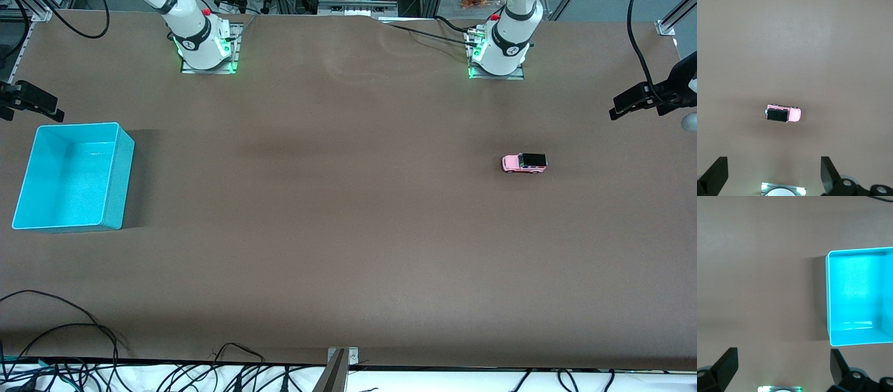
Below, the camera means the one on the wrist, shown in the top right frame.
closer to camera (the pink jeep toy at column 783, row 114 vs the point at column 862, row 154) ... pink jeep toy at column 783, row 114
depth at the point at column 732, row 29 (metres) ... 0.536
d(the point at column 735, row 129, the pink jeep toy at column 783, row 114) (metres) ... 0.217
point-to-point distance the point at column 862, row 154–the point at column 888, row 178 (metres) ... 0.164
